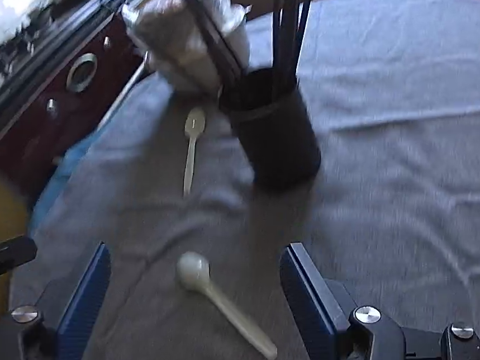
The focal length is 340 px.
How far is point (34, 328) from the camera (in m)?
0.068
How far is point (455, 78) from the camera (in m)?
0.314
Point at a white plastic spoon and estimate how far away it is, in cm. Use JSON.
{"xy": [193, 270], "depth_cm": 31.2}
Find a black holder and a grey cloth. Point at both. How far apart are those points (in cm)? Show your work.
Black holder: pixel (274, 131), depth ~ 28.8 cm
Grey cloth: pixel (466, 131), depth ~ 26.5 cm
Gap in the image plane ~ 20.7 cm
Depth gap = 28.8 - 26.5 = 2.3 cm
Straight-line distance = sqrt(gap in the image plane**2 + depth gap**2) = sqrt(20.7**2 + 2.3**2) = 20.8 cm
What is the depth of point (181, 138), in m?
0.493
